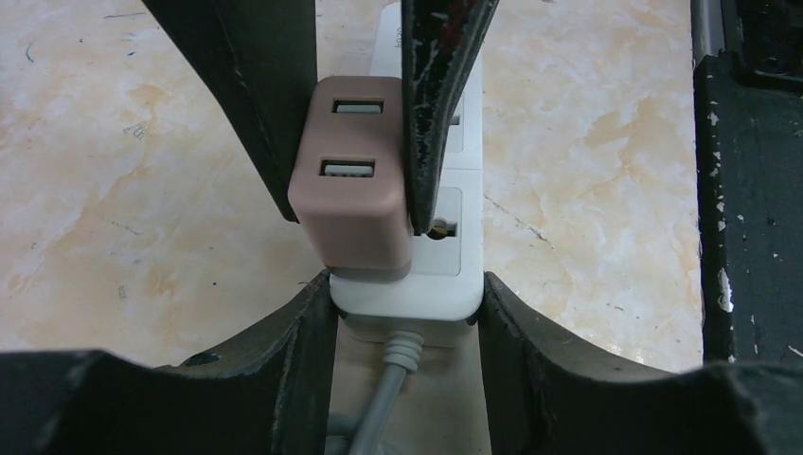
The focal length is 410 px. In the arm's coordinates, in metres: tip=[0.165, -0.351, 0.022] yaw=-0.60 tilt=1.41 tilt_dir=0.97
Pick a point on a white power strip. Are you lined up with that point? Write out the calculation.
White power strip: pixel (425, 303)
Spot straight below the gripper: (408, 280)
Offset right in the picture ≈ 0.005 m
Offset up in the picture ≈ -0.017 m
Picture right, in the arm's axes = (cos(yaw), sin(yaw)) = (cos(-0.60), sin(-0.60)) = (0.825, -0.565)
Picture up, in the arm's axes = (-sin(yaw), cos(yaw)) = (0.565, 0.825)
Move = offset right × picture right + offset up × picture up = 0.005 × (0.825, -0.565) + (-0.017) × (0.565, 0.825) = (-0.005, -0.017) m
New position = tip + move = (0.165, -0.351) + (-0.005, -0.017) = (0.160, -0.368) m
Distance to move = √((-0.005)² + (-0.017)²) = 0.018 m
Lined up (within 0.02 m)? 0.018 < 0.02, so yes
